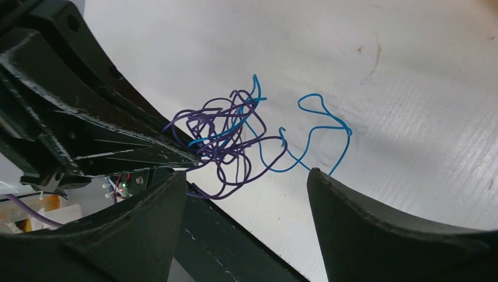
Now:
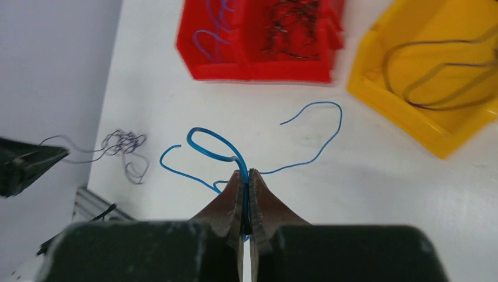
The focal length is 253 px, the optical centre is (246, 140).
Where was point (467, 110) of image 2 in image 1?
out of view
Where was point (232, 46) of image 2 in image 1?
out of view
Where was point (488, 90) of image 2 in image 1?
out of view
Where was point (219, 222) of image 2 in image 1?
on the gripper
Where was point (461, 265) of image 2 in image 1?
out of view
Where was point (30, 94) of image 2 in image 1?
out of view
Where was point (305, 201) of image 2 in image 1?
[336, 139]
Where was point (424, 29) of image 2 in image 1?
out of view
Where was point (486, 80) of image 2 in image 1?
out of view
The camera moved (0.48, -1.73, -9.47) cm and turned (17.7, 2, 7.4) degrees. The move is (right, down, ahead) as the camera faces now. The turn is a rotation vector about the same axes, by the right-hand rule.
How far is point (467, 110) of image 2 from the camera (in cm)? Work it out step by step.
Same point in image 1: out of view, so can't triangulate
Depth ≈ 24.1 cm
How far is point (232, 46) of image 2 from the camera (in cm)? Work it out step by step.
Same point in image 1: out of view, so can't triangulate
Depth ≈ 33.5 cm
